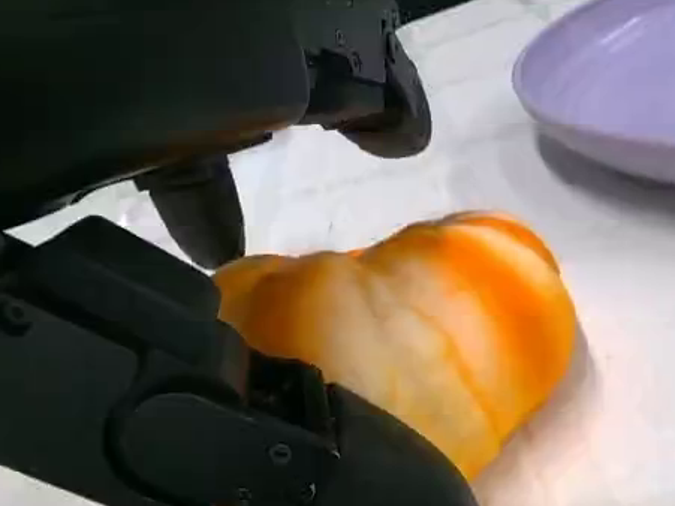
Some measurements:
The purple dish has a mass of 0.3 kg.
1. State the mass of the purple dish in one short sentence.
The purple dish has a mass of 0.3 kg.
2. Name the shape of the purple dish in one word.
Round
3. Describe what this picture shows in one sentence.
A black robotic gripper is positioned around a golden-brown, bread-like item on a white surface, with part of a light purple dish in the upper right.
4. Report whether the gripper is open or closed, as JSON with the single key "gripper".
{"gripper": "open"}
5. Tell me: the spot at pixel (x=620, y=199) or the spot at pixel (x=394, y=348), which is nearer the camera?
the spot at pixel (x=394, y=348)
